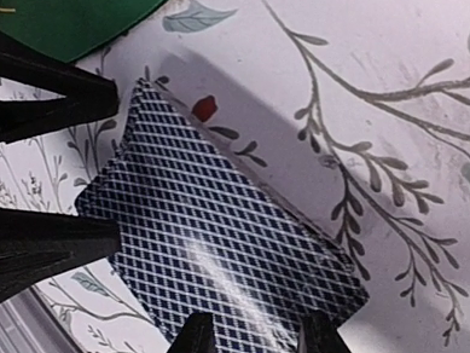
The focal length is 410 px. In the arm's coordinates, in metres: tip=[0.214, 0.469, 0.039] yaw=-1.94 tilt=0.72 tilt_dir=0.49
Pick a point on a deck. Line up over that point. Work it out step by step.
Deck: pixel (213, 230)
Where the gripper would land: (276, 313)
Error right in the picture: about -0.021 m
Error up in the picture: about 0.021 m
Picture right, in the arm's axes = (cos(yaw), sin(yaw)) = (cos(-1.94), sin(-1.94)) = (-0.361, -0.933)
Picture up, in the arm's axes = (-sin(yaw), cos(yaw)) = (0.933, -0.361)
Move = error right * picture right + error up * picture up = -0.021 * (-0.361, -0.933) + 0.021 * (0.933, -0.361) = (0.027, 0.012) m
New position = tip + move = (0.214, 0.469) + (0.027, 0.012) = (0.241, 0.481) m
Distance to move = sqrt(0.027^2 + 0.012^2) = 0.030 m
Lined up already (within 0.02 m)? 0.030 >= 0.02, so no
